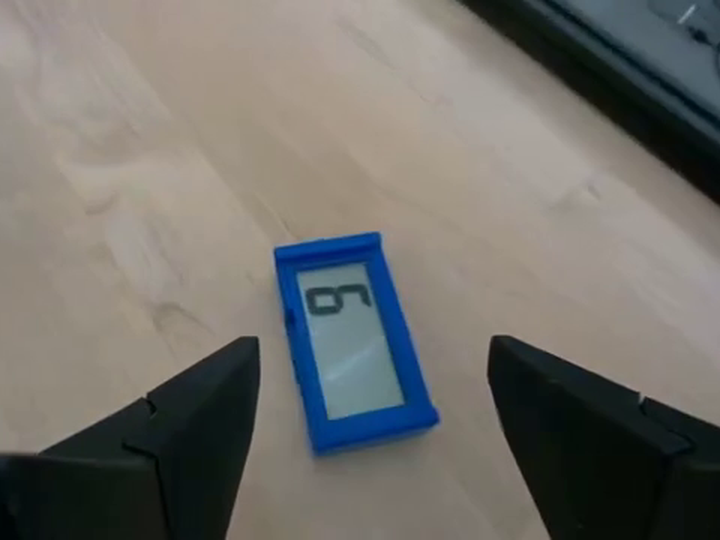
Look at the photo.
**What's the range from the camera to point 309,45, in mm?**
Estimated at 230 millimetres.

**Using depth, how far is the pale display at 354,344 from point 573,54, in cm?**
Roughly 18 centimetres in a straight line.

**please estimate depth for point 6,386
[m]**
Close to 0.14 metres.

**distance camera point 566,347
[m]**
Depth: 0.17 metres.

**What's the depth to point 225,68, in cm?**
I'd say 21 centimetres.

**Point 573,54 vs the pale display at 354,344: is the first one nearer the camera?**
No

